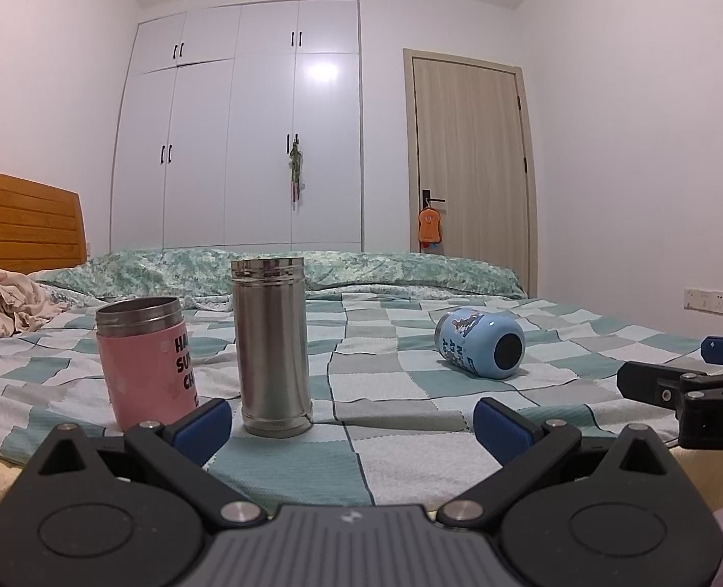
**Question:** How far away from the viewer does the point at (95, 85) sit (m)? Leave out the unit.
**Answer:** 1.73

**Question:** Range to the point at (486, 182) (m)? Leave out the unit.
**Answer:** 2.41

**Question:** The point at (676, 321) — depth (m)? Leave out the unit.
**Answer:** 1.28

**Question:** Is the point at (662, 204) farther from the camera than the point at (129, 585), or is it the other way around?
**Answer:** point at (662, 204)

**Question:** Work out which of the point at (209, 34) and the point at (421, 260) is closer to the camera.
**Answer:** point at (421, 260)

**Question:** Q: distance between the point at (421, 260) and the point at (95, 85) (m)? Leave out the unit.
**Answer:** 2.33

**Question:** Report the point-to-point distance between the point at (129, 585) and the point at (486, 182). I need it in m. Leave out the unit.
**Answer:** 2.66

